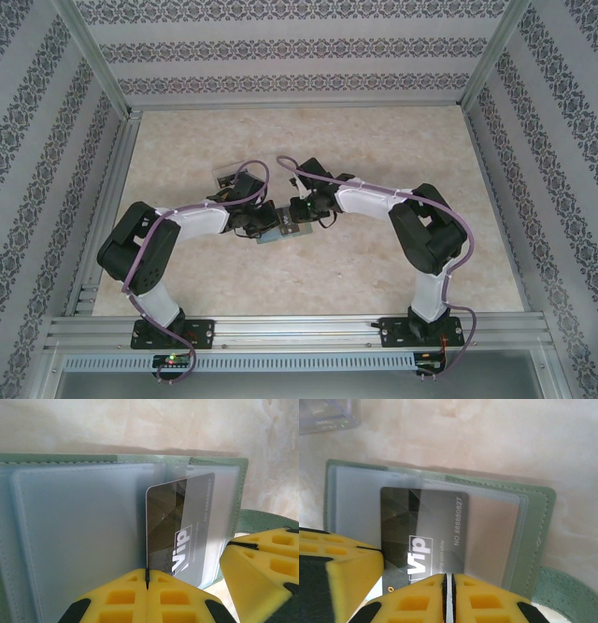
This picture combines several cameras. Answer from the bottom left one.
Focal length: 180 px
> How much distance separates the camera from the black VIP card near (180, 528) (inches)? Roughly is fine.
About 4 inches from the camera.
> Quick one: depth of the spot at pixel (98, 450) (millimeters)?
It's about 77 millimeters away.
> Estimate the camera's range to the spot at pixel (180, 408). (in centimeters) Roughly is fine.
Somewhere near 9 centimeters.
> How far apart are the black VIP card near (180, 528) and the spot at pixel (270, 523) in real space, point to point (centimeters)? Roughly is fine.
Around 8 centimeters, point to point.
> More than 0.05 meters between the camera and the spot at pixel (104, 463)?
Yes.
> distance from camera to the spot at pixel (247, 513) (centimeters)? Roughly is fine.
I'd estimate 15 centimeters.
